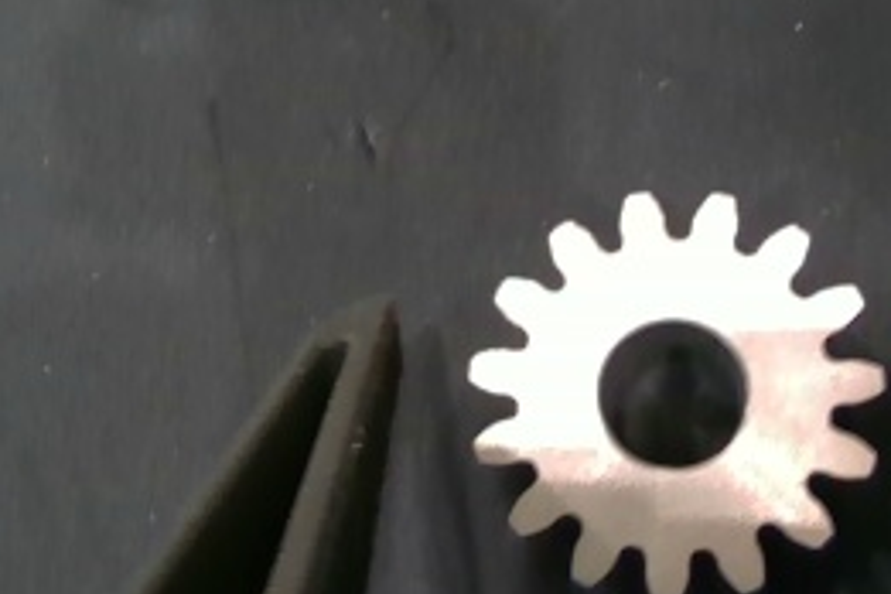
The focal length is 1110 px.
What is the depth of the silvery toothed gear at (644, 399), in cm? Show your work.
Physical size ≈ 3.8 cm
Edge pixels: (510, 399), (872, 399)
Apparent size = 872 - 510 = 362 px
Distance from the camera = focal length · physical size / apparent size = 1110 · 3.8 / 362 = 11.7 cm
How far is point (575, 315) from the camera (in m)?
0.120
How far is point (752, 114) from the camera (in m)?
0.139
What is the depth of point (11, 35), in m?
0.149
